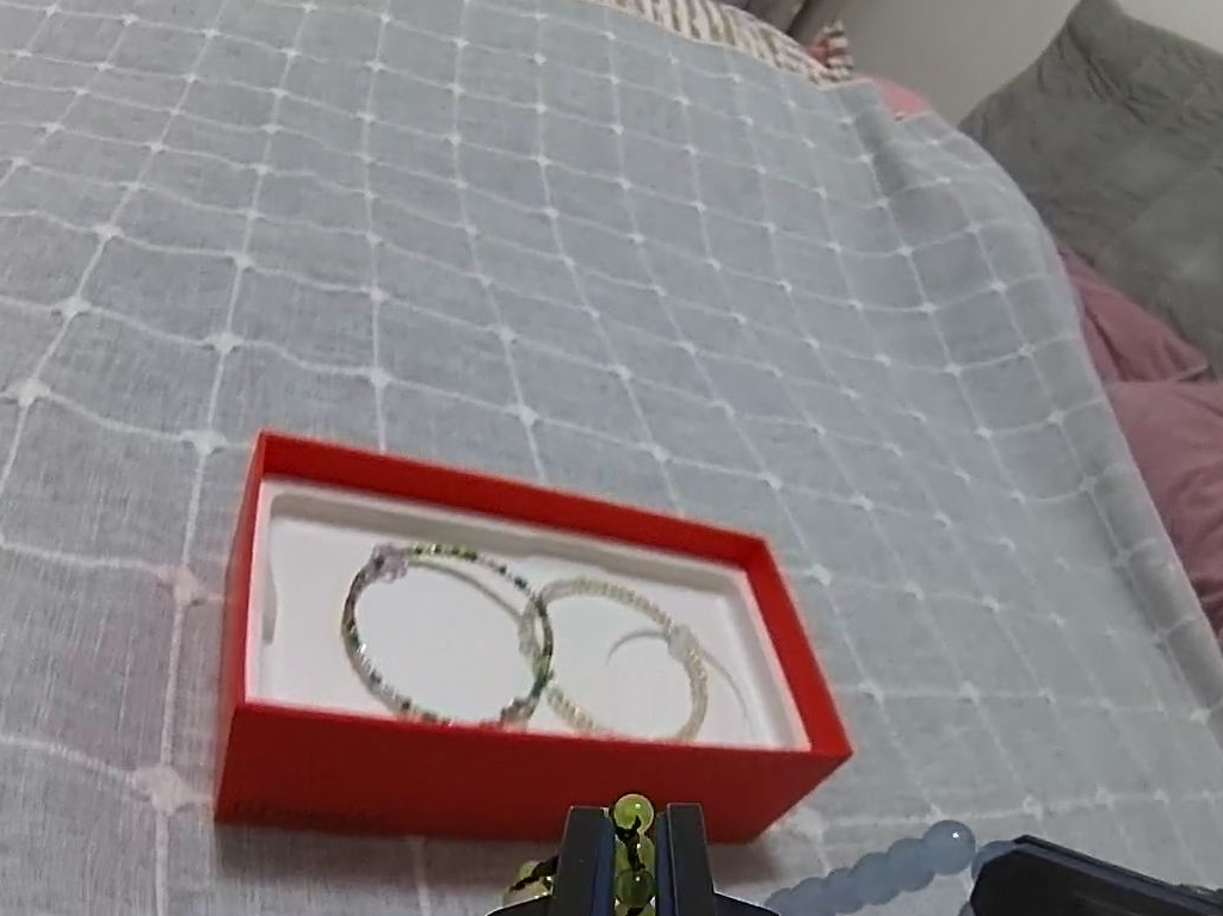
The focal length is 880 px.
How far into the scene is the red jewelry box at <291, 760>, counting from the camera? Give it in inches. Format: JSON
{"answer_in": 7.6}
Edge to edge, how wide is the red jewelry box at <291, 760>? Give it in inches. Format: JSON
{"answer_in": 4.2}
